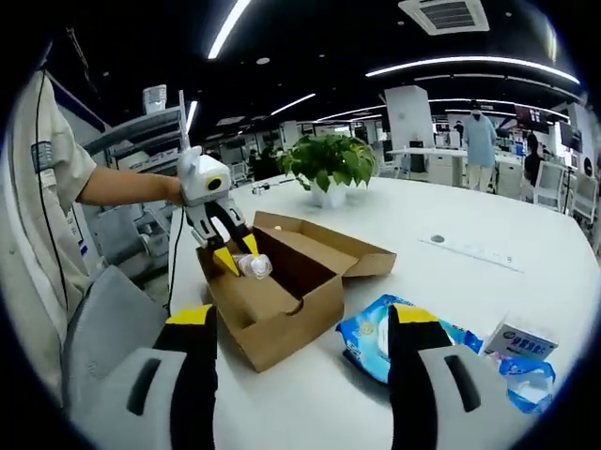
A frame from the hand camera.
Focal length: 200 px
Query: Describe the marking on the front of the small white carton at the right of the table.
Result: dark blue printed lettering
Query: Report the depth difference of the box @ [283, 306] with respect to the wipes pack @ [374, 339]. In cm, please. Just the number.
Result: 13.3
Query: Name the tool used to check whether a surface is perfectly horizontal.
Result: a spirit level
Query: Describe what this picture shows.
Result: A person's arm guides a white gripper with yellow tips holding a small clear item over an open cardboard box on a white table, with blue packets, a small carton and a potted plant nearby in an office.
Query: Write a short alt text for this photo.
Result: A hand-held gripper holds a small clear object over an open cardboard box in an office.
